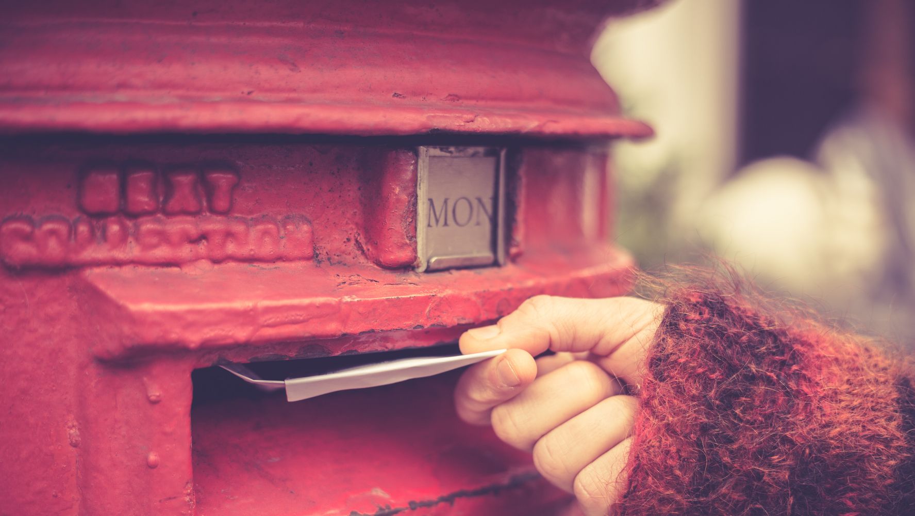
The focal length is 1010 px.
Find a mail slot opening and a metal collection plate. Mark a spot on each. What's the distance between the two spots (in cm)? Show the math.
Mail slot opening: pixel (323, 374), depth: about 50.1 cm
Metal collection plate: pixel (460, 207), depth: about 53.7 cm
Gap across the image: about 10.8 cm
Depth gap = 53.7 - 50.1 = 3.6 cm
Total distance = sqrt(gap across the image^2 + depth gap^2) = sqrt(10.8^2 + 3.6^2) = 11.4 cm
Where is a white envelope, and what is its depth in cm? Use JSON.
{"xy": [361, 374], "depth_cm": 49.2}
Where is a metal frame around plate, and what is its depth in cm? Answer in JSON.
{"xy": [425, 209], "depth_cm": 51.7}
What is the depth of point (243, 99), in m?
0.47
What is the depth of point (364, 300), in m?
0.49
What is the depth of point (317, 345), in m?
0.50
